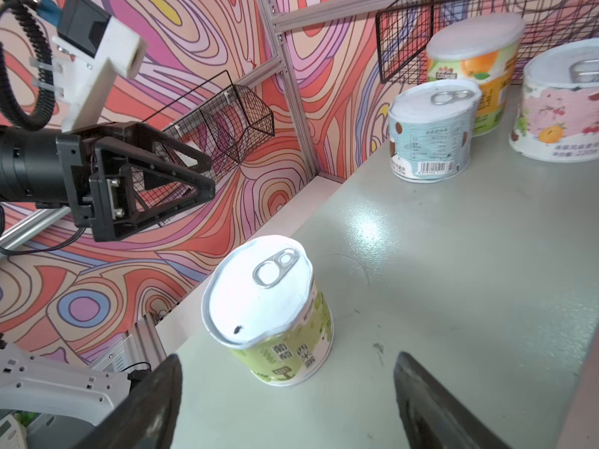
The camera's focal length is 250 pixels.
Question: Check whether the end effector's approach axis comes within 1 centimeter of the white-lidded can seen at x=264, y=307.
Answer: nope

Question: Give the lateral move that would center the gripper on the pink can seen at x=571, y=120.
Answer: right: 22.6 centimeters

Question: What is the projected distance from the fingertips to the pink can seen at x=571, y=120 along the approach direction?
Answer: 14.4 centimeters

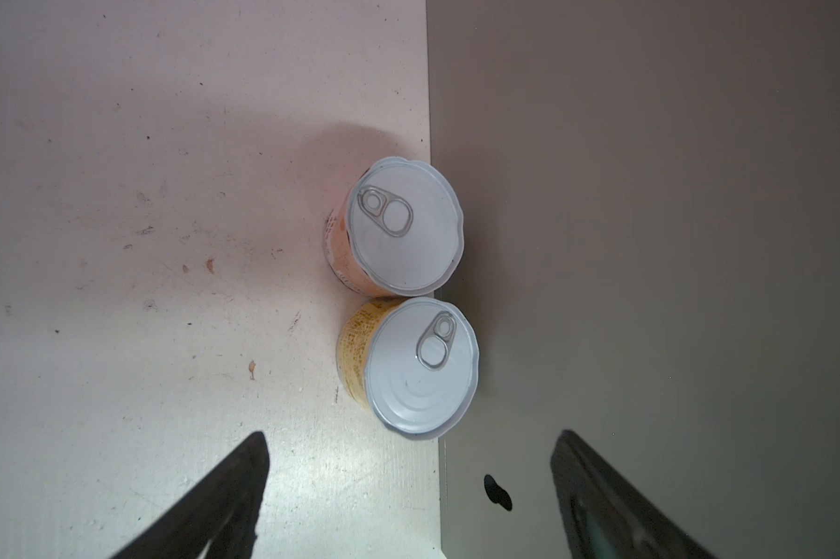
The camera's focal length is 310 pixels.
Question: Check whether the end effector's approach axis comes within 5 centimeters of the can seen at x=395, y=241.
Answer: yep

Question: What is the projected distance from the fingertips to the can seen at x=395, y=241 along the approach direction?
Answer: 10.4 centimeters

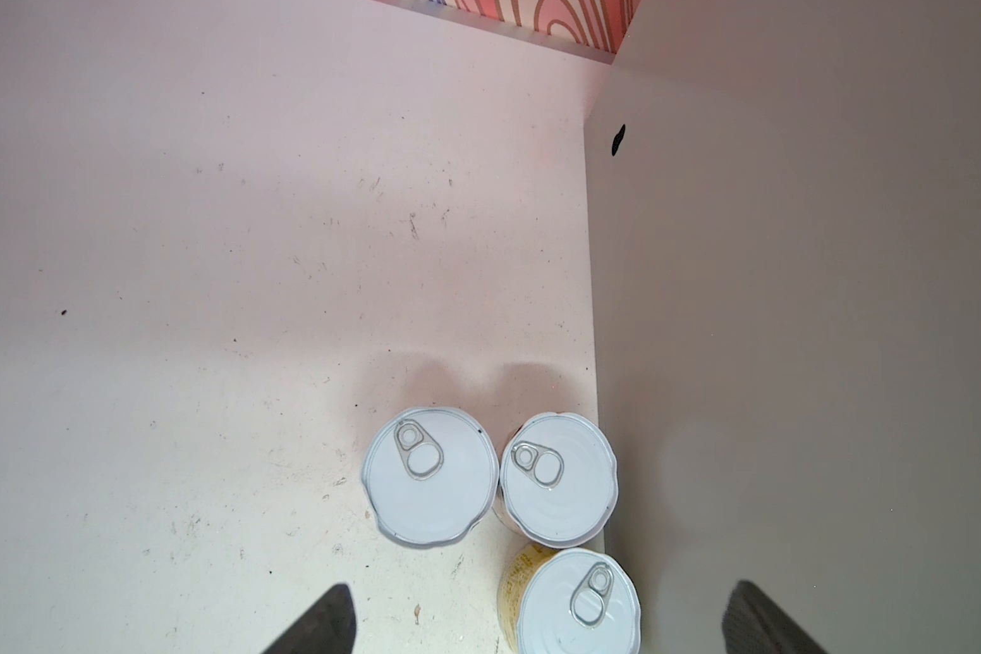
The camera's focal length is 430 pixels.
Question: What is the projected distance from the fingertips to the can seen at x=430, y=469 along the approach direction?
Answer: 12.9 centimeters

